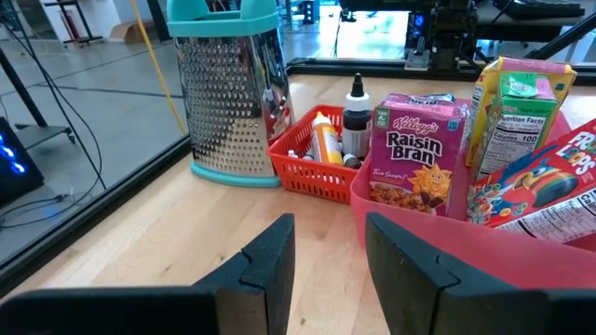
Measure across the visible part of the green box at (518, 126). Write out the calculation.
Real span ~ 9.2 cm
Edges: (507, 164), (534, 74)
Span in the image = sqrt((534 - 507)**2 + (164 - 74)**2) = 94 px
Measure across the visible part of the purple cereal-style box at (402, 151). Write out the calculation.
Real span ~ 7.0 cm
Edges: (371, 146), (456, 161)
Span in the image = sqrt((456 - 371)**2 + (161 - 146)**2) = 86 px
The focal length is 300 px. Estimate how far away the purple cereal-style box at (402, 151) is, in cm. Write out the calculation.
Depth = focal length * real span / span in the image = 300 * 7.0 / 86 = 24.4 cm
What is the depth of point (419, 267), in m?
0.066
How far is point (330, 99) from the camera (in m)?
0.621
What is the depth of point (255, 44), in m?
0.309
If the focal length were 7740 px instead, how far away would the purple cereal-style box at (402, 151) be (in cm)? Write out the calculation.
Depth = focal length * real span / span in the image = 7740 * 7.0 / 86 = 630.0 cm
